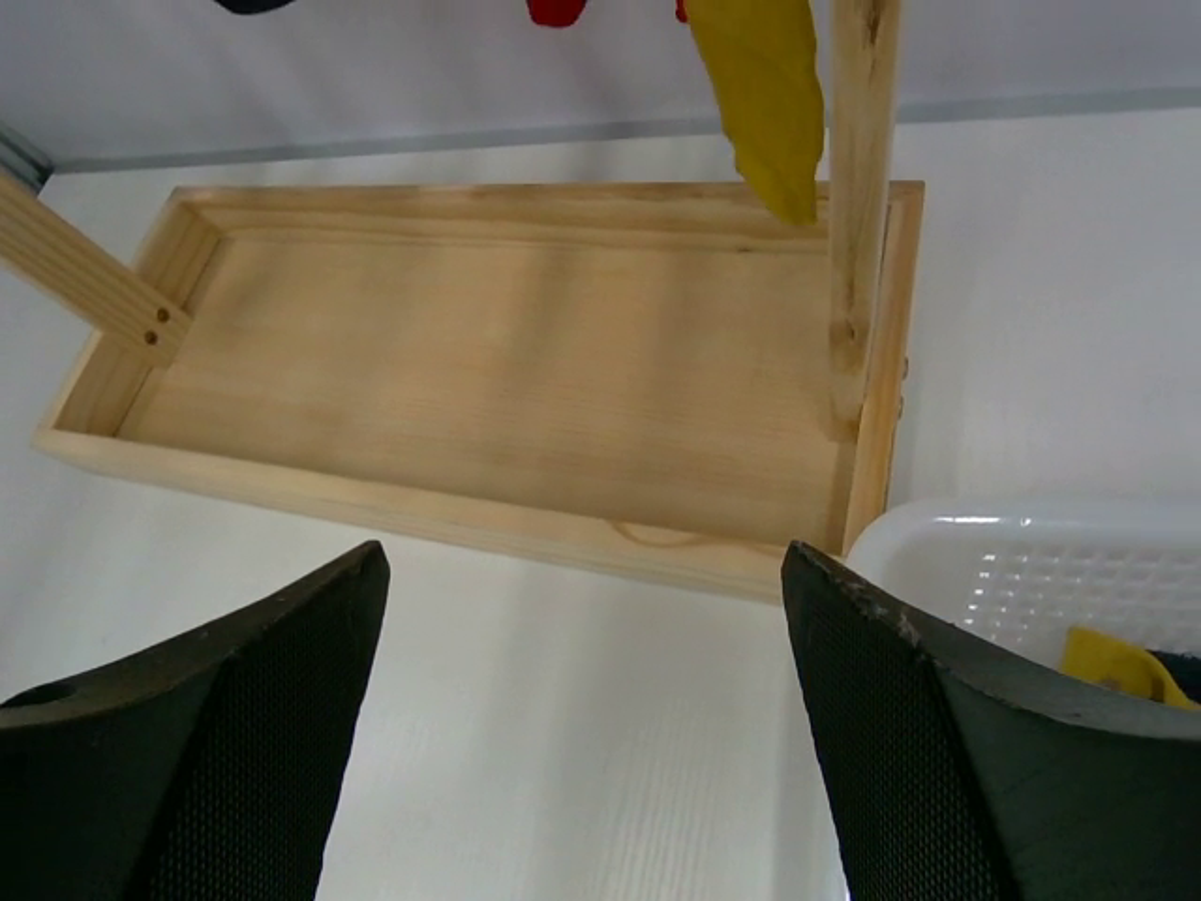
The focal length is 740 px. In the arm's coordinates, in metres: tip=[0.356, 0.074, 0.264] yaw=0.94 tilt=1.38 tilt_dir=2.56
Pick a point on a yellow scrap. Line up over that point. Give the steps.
Yellow scrap: at (1117, 657)
Spot straight below the gripper: (723, 730)
Error right in the picture ~ 0.164 m
Error up in the picture ~ 0.015 m
Picture right, in the arm's axes = (cos(yaw), sin(yaw)) = (cos(0.94), sin(0.94)) = (0.590, 0.808)
Picture up, in the arm's axes = (-sin(yaw), cos(yaw)) = (-0.808, 0.590)
Move = error right * picture right + error up * picture up = 0.164 * (0.590, 0.808) + 0.015 * (-0.808, 0.590) = (0.085, 0.141) m
Target = tip + move = (0.356, 0.074) + (0.085, 0.141) = (0.441, 0.215) m
Distance to move = sqrt(0.085**2 + 0.141**2) = 0.165 m
Lined up already (within 0.02 m)? 0.165 >= 0.02, so no
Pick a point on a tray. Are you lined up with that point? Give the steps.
Tray: at (507, 376)
Spot straight below the gripper: (723, 730)
Error right in the picture ~ -0.121 m
Error up in the picture ~ 0.223 m
Picture right, in the arm's axes = (cos(yaw), sin(yaw)) = (cos(0.94), sin(0.94)) = (0.590, 0.808)
Picture up, in the arm's axes = (-sin(yaw), cos(yaw)) = (-0.808, 0.590)
Move = error right * picture right + error up * picture up = -0.121 * (0.590, 0.808) + 0.223 * (-0.808, 0.590) = (-0.252, 0.034) m
Target = tip + move = (0.356, 0.074) + (-0.252, 0.034) = (0.104, 0.108) m
Distance to move = sqrt((-0.252)**2 + 0.034**2) = 0.254 m
Lined up (within 0.02 m)? 0.254 >= 0.02, so no
